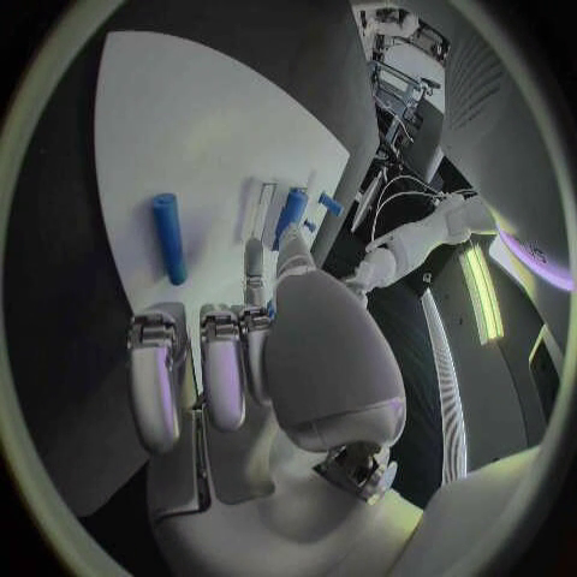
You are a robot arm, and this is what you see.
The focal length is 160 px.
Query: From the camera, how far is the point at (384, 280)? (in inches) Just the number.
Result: 14.6
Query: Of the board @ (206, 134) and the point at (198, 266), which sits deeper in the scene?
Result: point at (198, 266)
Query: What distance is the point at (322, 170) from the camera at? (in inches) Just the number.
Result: 8.9
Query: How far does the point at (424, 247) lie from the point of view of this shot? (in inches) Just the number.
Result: 13.7
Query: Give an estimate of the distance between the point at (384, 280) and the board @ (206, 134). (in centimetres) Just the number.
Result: 42.6
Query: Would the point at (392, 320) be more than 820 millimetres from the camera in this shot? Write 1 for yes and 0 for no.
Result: 1
